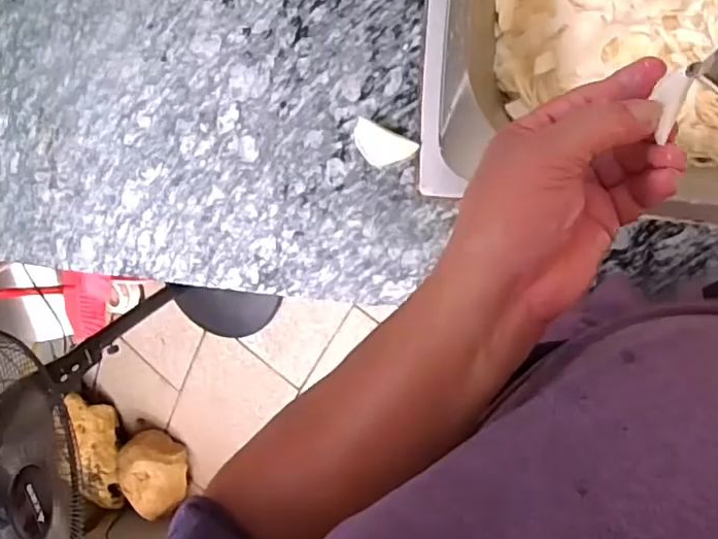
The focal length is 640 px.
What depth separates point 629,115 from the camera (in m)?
0.28

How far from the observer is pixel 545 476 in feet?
0.78

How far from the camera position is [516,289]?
28.6cm

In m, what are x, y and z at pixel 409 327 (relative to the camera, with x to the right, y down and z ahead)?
(0.024, 0.028, 0.305)

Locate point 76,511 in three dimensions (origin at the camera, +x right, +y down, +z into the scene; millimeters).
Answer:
(-509, 369, 941)

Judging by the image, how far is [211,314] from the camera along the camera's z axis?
1641 millimetres

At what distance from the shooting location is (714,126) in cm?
48.9

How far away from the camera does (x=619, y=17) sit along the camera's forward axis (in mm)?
484

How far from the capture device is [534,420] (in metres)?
0.27

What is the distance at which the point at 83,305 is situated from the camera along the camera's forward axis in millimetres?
1672

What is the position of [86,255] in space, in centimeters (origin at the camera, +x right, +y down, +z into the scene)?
(-33.5, -2.1, 71.3)

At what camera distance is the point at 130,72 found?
0.61 metres
